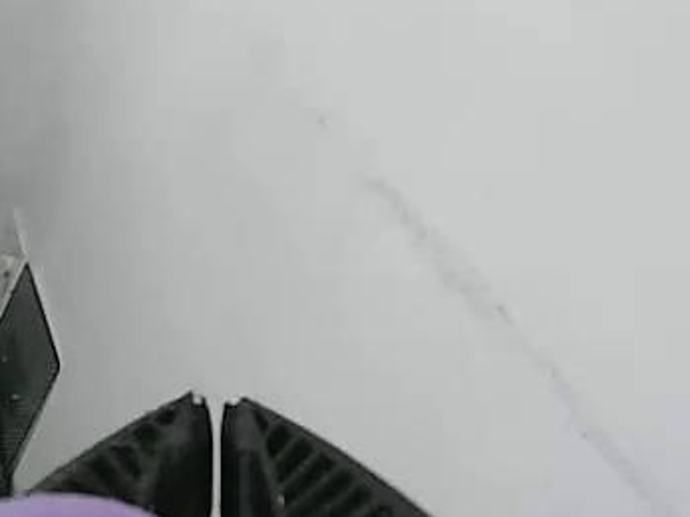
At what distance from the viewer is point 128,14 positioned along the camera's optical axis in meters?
1.18

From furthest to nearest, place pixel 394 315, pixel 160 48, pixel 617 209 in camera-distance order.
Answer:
pixel 160 48 > pixel 394 315 > pixel 617 209

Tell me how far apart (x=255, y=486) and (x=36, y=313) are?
1.26m

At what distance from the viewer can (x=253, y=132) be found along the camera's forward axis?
89.2 centimetres

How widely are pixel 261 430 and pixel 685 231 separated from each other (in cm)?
45.1

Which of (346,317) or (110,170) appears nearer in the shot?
(346,317)

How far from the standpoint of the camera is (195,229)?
37.73 inches

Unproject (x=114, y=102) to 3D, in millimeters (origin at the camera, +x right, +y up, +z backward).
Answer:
(-308, 209, -1179)

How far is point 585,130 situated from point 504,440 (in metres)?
0.21

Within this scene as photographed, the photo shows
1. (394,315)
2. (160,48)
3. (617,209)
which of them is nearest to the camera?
(617,209)

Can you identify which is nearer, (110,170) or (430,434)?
(430,434)

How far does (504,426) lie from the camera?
0.61m

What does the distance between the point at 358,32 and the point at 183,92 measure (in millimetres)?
319

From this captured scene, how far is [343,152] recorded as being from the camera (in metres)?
0.77

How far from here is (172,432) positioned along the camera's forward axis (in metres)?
0.12

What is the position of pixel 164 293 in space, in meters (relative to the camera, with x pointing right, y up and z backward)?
(-0.203, -0.039, -0.996)

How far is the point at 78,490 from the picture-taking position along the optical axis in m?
0.11

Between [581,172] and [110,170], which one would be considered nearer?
[581,172]

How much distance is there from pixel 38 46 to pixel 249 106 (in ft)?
2.33

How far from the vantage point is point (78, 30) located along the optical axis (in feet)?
4.31

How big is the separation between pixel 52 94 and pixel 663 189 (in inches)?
42.15

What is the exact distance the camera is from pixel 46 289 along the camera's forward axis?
4.190 ft

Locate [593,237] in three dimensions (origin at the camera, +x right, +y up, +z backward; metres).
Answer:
(0.153, 0.013, -0.571)
